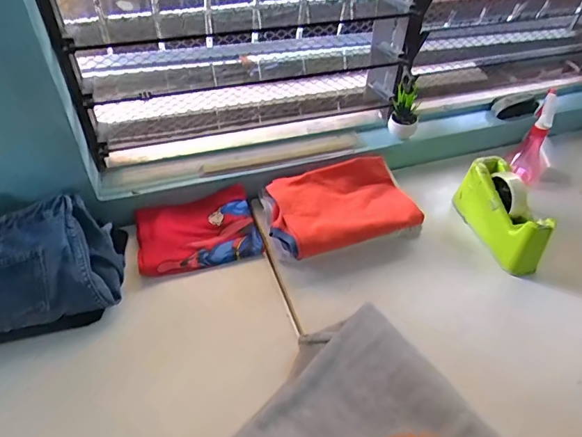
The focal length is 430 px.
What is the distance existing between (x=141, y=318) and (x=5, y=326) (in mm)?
210

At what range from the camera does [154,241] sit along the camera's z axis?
0.743 metres

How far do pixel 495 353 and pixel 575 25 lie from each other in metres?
0.889

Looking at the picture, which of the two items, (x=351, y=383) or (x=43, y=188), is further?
(x=43, y=188)

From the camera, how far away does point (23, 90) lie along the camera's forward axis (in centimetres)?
56.4

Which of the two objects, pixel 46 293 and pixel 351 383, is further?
pixel 46 293

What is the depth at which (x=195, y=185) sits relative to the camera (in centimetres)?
81.1

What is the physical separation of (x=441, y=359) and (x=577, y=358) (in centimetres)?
19.2

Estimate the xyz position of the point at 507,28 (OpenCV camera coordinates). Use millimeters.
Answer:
(515, -452, 1034)

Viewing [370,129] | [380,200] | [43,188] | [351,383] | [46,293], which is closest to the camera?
[351,383]

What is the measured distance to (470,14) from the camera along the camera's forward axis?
3.343 feet

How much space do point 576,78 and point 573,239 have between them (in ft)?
1.829

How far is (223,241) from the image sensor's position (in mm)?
763

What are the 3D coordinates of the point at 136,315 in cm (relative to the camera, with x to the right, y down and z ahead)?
(-27.2, 17.1, 76.2)

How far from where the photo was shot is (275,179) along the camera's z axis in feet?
2.734

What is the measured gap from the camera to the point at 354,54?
958 millimetres

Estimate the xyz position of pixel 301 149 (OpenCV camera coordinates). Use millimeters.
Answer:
(20, -140, 878)

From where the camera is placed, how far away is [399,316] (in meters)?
0.693

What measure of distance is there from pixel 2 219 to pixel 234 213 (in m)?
0.363

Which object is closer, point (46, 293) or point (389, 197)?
point (46, 293)

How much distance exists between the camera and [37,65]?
554mm

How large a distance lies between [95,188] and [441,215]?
0.799m

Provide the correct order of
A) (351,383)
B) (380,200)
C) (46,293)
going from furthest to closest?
(380,200) > (46,293) > (351,383)
